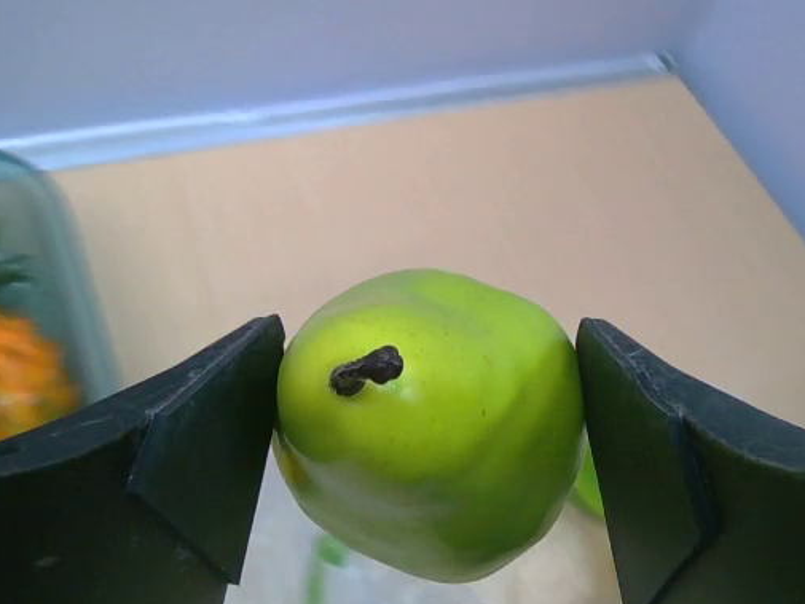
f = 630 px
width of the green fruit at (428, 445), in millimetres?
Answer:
Just about 67 mm.
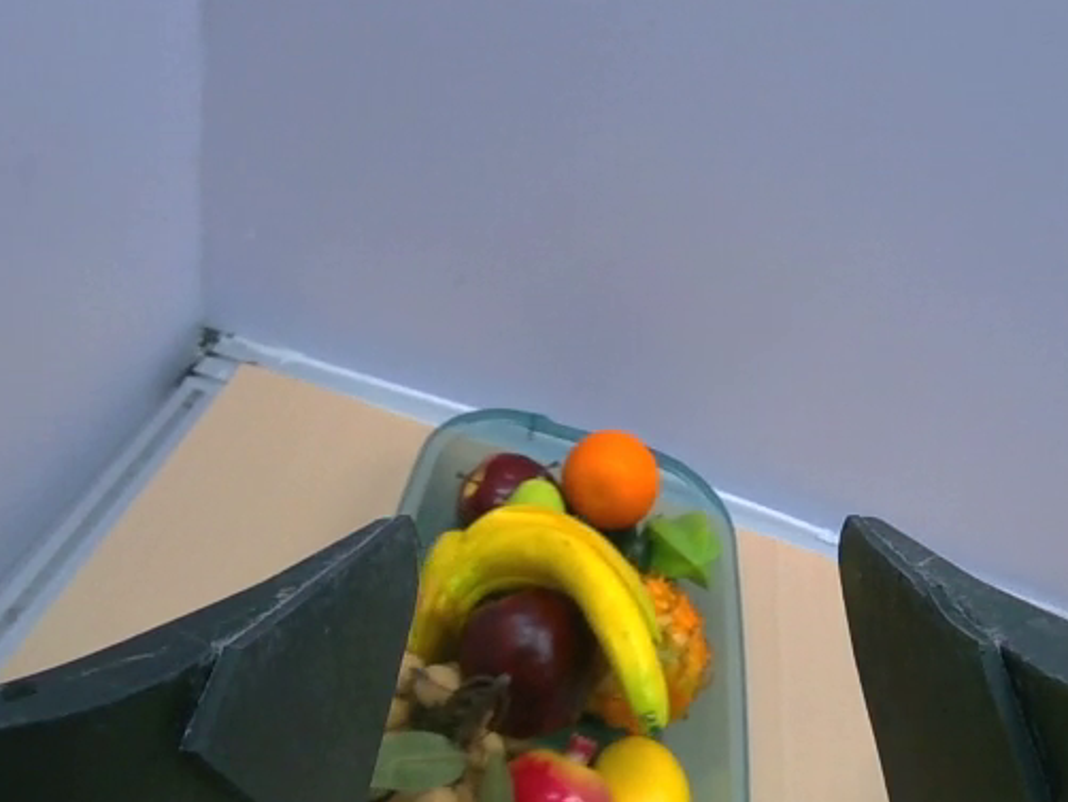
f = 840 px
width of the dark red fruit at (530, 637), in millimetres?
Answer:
Just about 80 mm.
